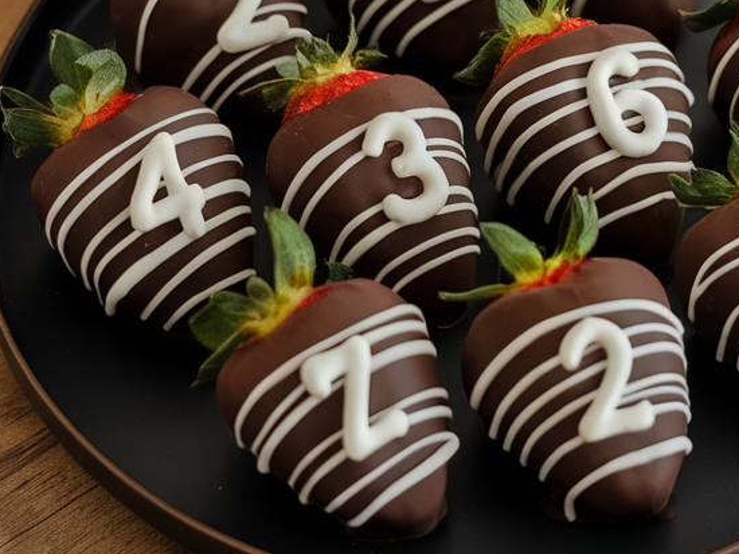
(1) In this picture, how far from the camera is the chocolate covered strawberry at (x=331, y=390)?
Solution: 20 inches
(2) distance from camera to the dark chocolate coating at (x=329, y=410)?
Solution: 20 inches
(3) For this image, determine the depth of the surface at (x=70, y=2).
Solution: 25 inches
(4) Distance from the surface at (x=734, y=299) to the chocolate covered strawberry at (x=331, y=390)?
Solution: 4 inches
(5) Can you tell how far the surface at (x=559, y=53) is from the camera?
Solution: 22 inches
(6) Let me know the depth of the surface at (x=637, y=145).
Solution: 22 inches
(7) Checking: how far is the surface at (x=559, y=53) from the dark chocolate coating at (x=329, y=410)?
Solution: 4 inches
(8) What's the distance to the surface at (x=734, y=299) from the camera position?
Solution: 21 inches
